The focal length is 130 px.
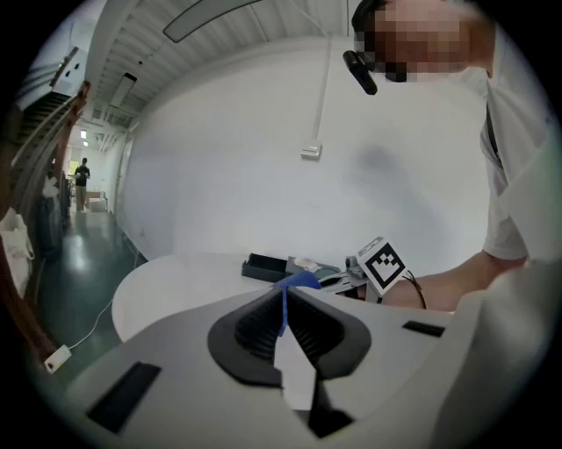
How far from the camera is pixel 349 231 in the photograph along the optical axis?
56.2 centimetres

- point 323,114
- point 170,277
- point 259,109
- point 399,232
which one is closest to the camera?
point 170,277

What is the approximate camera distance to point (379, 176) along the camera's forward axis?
50.6 cm

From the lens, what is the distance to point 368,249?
202 millimetres

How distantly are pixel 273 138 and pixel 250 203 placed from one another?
1.241ft

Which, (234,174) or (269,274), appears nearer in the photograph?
(269,274)

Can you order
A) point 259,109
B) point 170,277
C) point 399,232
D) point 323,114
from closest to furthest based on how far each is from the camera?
point 170,277 → point 399,232 → point 323,114 → point 259,109

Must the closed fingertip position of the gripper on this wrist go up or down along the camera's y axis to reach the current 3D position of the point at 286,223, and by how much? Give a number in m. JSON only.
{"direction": "up", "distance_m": 0.052}

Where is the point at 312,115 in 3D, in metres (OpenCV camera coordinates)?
(0.158, -0.563, 0.571)

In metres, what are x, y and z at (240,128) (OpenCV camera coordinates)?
(-0.257, -0.584, 0.696)

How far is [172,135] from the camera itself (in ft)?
3.035

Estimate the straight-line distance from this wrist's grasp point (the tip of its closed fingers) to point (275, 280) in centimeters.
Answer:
38.8

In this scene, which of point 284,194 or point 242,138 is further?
point 242,138

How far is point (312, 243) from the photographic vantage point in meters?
0.615

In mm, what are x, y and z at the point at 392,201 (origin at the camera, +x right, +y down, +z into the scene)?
(504, -98, 495)

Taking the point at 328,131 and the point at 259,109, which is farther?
the point at 259,109

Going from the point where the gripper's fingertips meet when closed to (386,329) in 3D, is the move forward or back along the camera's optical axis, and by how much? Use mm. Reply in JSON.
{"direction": "back", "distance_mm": 68}

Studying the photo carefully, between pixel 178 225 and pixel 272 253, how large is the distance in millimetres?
830

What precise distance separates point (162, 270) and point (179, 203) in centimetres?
75.1

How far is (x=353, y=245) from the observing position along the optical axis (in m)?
0.559

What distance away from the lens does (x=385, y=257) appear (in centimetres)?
16.8

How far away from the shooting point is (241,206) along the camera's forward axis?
0.715 meters

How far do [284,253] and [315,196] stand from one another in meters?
0.313

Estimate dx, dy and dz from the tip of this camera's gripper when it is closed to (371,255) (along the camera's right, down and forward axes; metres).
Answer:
(0.128, -0.004, 0.065)

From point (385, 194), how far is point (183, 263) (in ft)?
2.943

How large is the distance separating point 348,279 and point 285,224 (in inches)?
17.96

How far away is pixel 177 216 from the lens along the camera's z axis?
0.908 m
